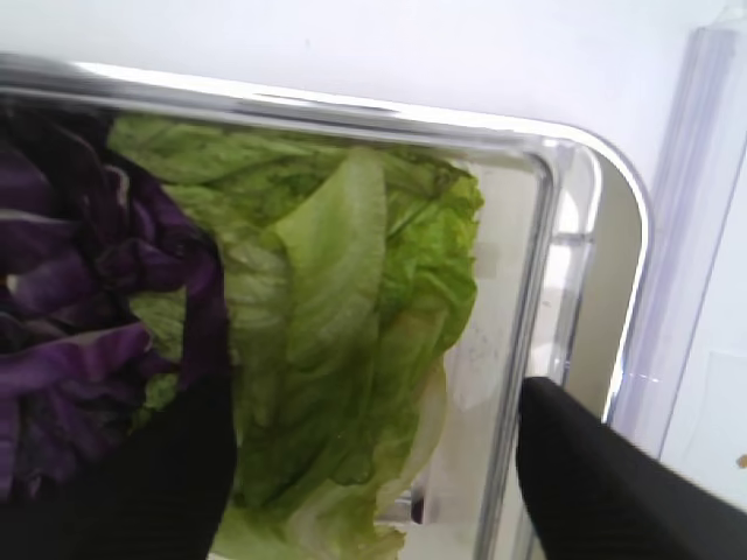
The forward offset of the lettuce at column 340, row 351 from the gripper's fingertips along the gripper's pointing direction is 0.9 inches.
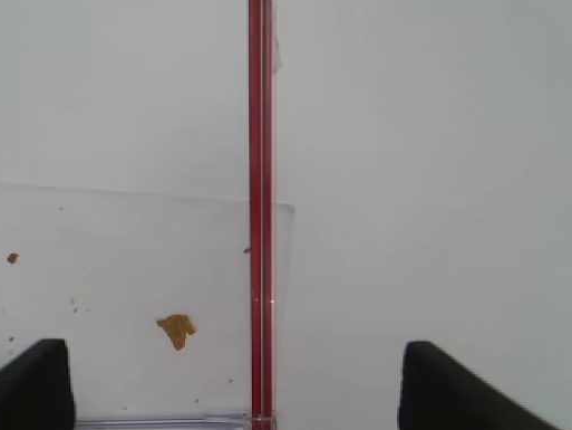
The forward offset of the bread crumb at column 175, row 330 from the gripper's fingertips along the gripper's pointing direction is 5.2 inches.
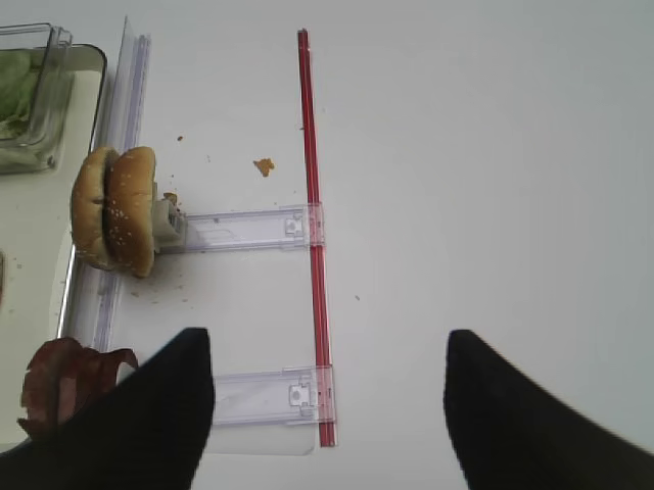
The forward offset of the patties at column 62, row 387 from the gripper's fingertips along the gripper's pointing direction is 5.6 inches.
